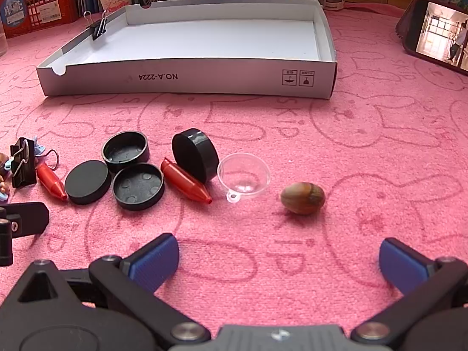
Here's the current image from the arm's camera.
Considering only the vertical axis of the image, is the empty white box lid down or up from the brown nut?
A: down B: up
B
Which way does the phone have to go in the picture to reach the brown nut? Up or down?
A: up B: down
B
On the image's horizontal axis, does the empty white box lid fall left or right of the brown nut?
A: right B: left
B
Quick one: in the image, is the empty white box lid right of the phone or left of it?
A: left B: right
A
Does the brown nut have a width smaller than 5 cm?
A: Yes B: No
A
